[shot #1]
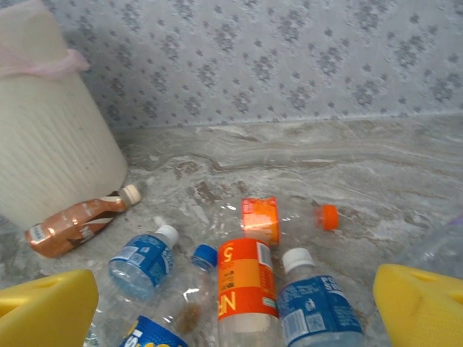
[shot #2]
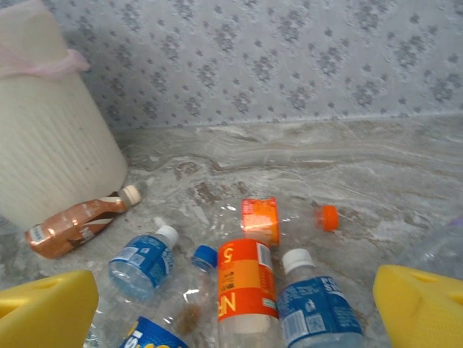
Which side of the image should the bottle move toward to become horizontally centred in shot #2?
right
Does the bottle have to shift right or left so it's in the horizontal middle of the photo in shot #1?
right
